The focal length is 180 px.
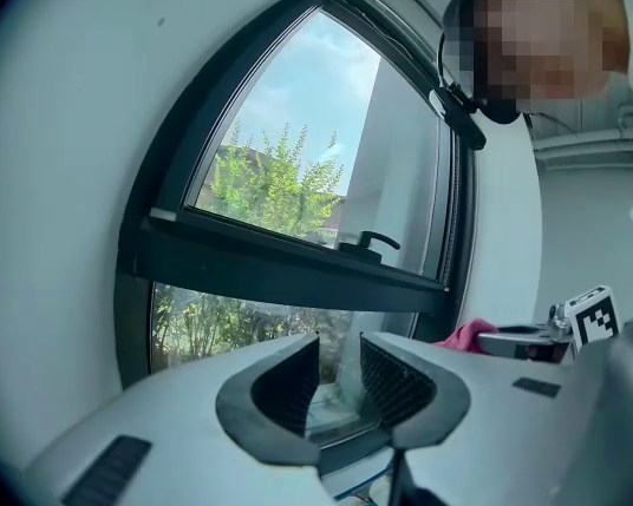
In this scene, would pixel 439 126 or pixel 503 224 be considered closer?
pixel 503 224

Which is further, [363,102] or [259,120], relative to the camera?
[363,102]

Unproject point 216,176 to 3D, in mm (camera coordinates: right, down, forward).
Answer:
(-170, -126, 270)

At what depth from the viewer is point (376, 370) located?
0.083m

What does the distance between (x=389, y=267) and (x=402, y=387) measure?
0.335m

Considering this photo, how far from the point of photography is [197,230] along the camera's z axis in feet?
0.633

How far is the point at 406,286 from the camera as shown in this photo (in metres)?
0.386

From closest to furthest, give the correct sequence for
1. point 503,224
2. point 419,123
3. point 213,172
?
point 213,172, point 503,224, point 419,123

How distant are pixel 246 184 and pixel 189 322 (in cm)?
26.5

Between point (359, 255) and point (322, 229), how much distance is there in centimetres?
9.8

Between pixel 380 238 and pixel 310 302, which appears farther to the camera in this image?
pixel 380 238

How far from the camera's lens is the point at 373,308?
349 mm

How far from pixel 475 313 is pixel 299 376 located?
0.615 meters

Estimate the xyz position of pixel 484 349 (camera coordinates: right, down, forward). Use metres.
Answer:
(0.221, 0.136, 0.163)

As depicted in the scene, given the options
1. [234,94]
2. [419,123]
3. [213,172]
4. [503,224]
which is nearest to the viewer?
[234,94]

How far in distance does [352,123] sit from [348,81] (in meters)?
0.131

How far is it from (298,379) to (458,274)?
1.983ft

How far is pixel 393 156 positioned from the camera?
474 millimetres

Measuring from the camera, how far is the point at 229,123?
25.4cm

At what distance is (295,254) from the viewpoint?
9.76 inches

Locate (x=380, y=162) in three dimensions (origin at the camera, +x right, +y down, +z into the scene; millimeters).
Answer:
(180, -262, 453)

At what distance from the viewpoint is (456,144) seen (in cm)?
48.9

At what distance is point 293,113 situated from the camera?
316 mm
